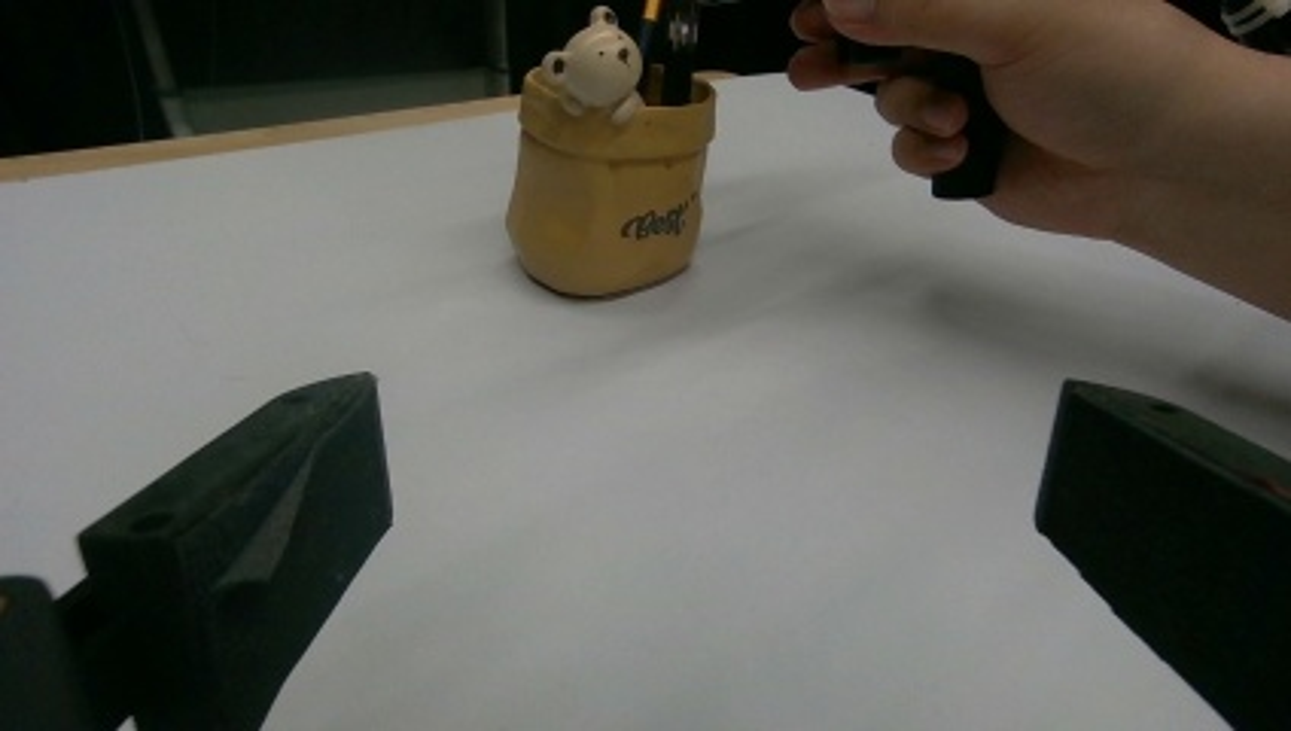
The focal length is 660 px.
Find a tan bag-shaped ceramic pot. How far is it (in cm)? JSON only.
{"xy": [607, 205], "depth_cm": 25.1}
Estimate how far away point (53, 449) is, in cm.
18.8
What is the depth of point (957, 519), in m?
0.198
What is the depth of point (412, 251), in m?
0.299
